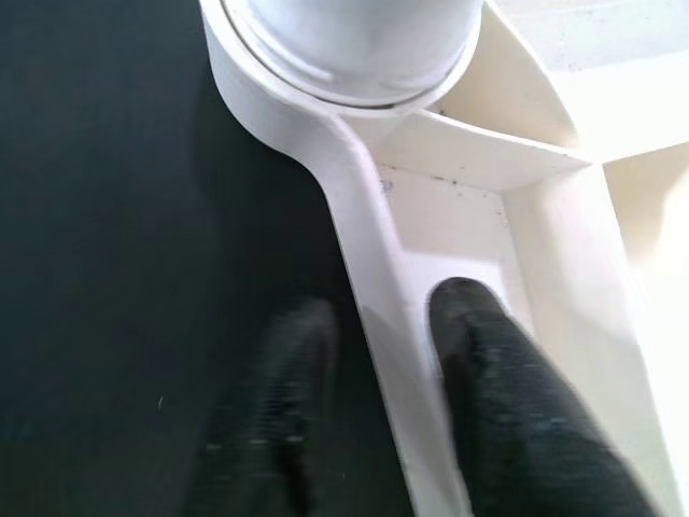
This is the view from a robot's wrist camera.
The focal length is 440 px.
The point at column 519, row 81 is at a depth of 137 mm.
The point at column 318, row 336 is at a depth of 83 mm.
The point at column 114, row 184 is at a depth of 112 mm.
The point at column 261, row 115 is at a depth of 109 mm.
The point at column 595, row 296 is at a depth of 144 mm.
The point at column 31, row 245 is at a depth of 105 mm.
